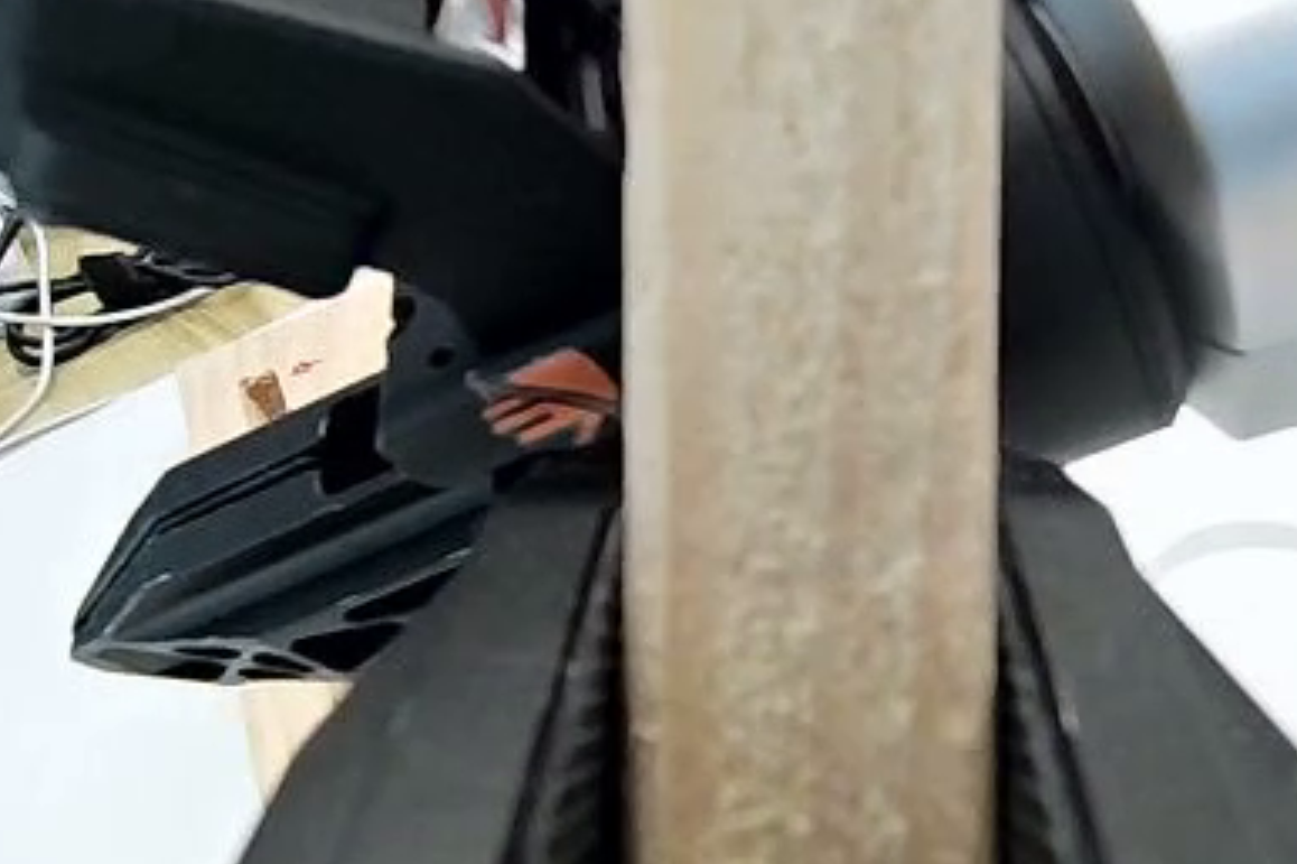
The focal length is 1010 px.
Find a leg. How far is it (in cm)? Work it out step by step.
Position in the image: (811, 102)
Edges: (626, 400), (996, 400)
Size in the image = 996 - 626 = 370 px
True size ≈ 2.4 cm
Distance from the camera = focal length · true size / size in the image = 1010 · 2.4 / 370 = 6.6 cm
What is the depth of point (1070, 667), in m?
0.063
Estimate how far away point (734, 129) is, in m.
0.065
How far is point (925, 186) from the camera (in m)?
0.065
